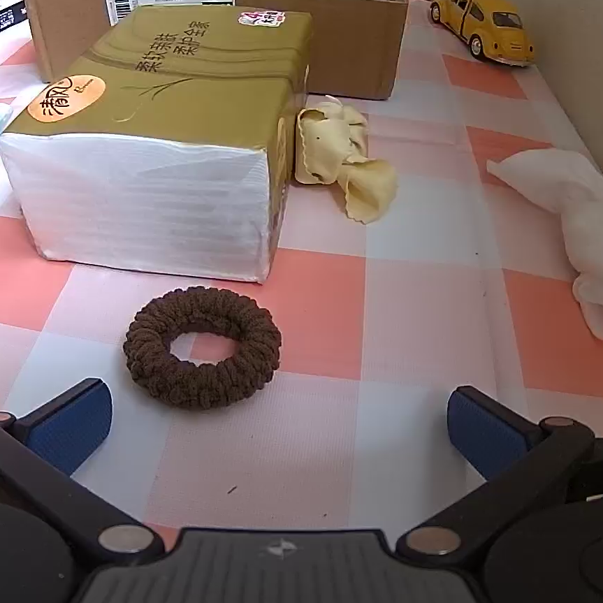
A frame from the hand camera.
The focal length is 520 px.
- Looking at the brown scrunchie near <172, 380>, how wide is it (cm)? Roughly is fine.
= 5
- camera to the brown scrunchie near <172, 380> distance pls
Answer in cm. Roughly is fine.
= 15
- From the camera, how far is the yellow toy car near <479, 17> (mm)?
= 345
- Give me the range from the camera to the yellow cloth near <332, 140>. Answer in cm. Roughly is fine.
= 21
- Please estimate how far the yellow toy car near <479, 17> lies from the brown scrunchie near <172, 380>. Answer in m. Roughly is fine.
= 0.35
